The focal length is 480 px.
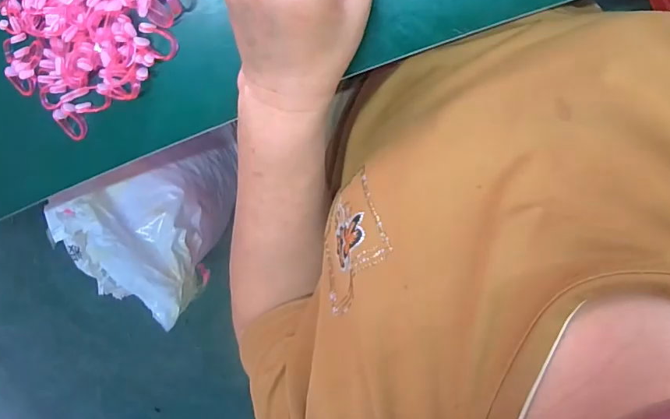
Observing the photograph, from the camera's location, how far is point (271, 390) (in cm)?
29.2

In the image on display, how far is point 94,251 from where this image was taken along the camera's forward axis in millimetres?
722

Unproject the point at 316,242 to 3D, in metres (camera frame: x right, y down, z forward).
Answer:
(-0.014, 0.024, 0.356)

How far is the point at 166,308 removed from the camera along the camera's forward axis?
81.3cm

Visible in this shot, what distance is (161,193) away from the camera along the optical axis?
2.828 ft

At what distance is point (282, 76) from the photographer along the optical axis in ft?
0.90

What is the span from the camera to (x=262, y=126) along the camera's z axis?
300mm

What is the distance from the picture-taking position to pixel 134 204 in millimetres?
845

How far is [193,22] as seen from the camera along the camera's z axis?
1.038 feet

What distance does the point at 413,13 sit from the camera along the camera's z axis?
29.3 cm
